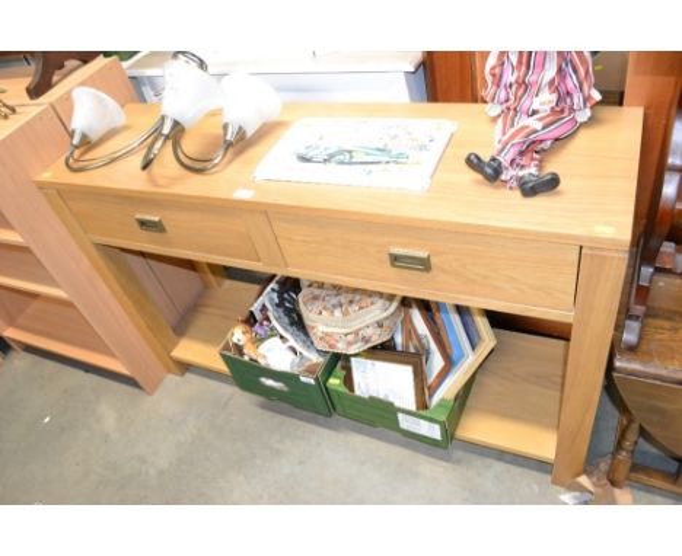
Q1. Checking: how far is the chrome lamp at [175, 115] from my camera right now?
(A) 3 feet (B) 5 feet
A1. B

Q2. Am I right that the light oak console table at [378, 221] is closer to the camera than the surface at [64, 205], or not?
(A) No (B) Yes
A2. B

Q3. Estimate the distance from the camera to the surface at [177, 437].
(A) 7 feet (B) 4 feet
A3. A

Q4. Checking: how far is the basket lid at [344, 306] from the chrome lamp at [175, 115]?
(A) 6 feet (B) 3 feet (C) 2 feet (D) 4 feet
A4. C

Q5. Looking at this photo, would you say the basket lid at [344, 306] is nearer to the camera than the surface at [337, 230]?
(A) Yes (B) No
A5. B

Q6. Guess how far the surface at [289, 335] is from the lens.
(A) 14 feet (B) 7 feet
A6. B

